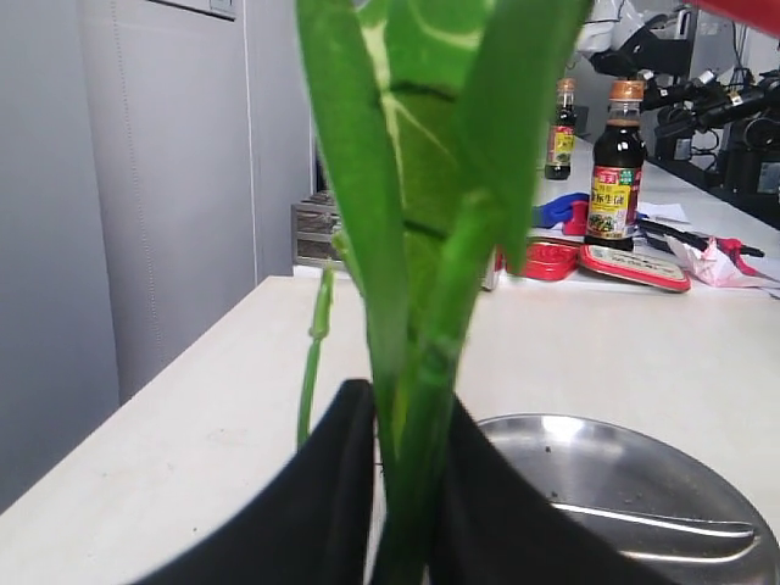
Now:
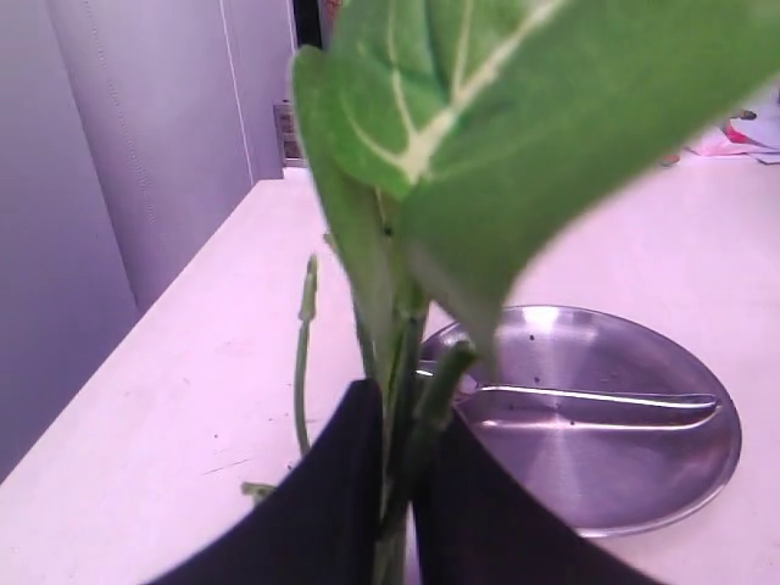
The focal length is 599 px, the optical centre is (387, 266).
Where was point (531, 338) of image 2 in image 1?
[548, 450]
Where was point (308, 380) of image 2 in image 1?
hidden
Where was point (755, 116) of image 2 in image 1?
[762, 254]
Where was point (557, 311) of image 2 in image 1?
[578, 423]
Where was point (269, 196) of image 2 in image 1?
[276, 291]
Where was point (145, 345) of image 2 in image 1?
[130, 426]
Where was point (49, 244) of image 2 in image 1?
[46, 324]
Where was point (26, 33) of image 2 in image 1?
[63, 120]
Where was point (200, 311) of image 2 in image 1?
[194, 395]
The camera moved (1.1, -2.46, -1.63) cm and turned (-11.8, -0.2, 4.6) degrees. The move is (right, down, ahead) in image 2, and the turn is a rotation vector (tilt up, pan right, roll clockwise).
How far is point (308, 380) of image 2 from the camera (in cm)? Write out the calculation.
In image 1: hidden, so can't triangulate
Estimated depth ≈ 43.4 cm
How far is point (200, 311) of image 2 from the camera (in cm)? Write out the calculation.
In image 1: (194, 395)
Lens distortion: small
Without the rotation = (194, 395) rotated by (11.8, 0.2, -4.6) degrees = (207, 284)
Disparity in y = 284 − 311 = -27 px
Pixels from centre = 284 − 266 = 18 px
Depth = (focal length × move down − pixels from centre × move ahead) / disparity = (599 × (-2.46) − 18 × (-1.63)) / (-27) = (-1473.54 − (-29.34)) / (-27) = -1444.2 / (-27) = 53.5 cm
